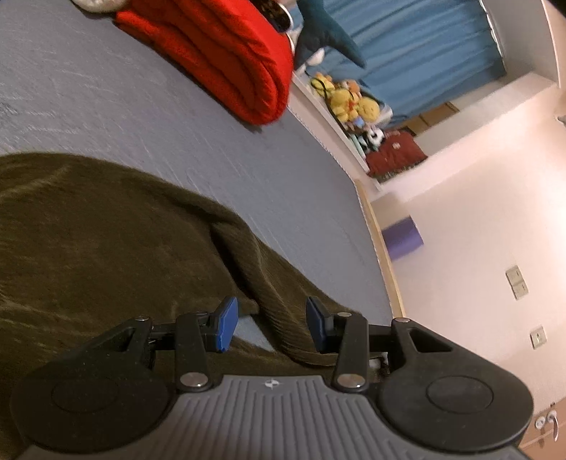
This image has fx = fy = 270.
Prompt: Estimate the true distance between the dark teal plush shark seen at (325, 29) and the grey bed sheet seen at (156, 116). In m, please. Just the number.
Response: 0.640

Prompt: Estimate the true distance between the blue curtain seen at (418, 47) and the folded red quilt seen at (224, 58). In m, please. Just the number.
Response: 1.838

Prompt: Estimate the true distance between the spot at (324, 256) and the spot at (458, 78). In m, please. Just the number.
Response: 2.197

Prompt: Estimate the true distance between the spot at (138, 39) and the spot at (308, 173). In m, please. Just the number.
Response: 0.768

Prompt: Estimate the true distance between the spot at (470, 248) and the spot at (451, 192). In m, please. Just the number.
Response: 0.442

Prompt: Pick the nearer of the spot at (324, 256) and the spot at (470, 248).
Response: spot at (324, 256)

